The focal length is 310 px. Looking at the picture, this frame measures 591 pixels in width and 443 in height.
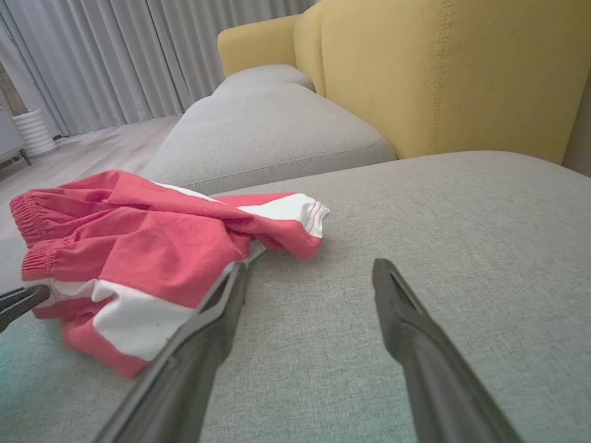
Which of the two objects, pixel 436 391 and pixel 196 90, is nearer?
pixel 436 391

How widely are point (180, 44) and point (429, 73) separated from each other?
3.37 m

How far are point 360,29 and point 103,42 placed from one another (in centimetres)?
330.7

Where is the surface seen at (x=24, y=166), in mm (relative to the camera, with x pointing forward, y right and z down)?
(2559, -2209, -448)

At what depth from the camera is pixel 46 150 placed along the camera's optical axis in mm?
2845

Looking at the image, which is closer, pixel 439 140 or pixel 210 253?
pixel 210 253

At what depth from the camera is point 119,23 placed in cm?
308.4

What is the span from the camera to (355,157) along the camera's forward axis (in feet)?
2.07

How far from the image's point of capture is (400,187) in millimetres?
350

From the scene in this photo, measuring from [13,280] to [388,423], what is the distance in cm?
35.9

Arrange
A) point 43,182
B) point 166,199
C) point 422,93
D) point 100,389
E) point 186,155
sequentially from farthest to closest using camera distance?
point 43,182 > point 186,155 > point 422,93 > point 166,199 > point 100,389

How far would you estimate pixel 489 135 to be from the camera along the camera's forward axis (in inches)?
21.99

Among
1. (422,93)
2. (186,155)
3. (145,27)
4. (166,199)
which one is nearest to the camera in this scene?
(166,199)

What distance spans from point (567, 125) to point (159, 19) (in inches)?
141.00

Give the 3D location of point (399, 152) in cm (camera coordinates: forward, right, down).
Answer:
(68.3, 22.8, -15.1)

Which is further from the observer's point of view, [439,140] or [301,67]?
[301,67]

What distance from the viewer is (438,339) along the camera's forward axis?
0.07 meters

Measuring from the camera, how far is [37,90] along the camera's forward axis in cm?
324.4

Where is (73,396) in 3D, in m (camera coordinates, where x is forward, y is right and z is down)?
(0.176, -0.132, 0.104)

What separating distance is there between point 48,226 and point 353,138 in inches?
21.30

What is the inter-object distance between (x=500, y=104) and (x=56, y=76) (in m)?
4.04

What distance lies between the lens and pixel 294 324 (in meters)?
0.20

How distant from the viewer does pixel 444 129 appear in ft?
1.85
